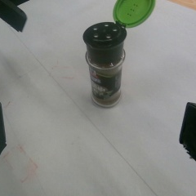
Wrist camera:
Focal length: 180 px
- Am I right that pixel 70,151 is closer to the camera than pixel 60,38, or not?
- Yes.
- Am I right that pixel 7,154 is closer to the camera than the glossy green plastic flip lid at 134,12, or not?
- No.
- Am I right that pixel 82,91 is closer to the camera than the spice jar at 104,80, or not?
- No.
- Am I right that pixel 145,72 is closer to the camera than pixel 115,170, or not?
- No.
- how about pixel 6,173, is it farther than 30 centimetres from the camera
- No.
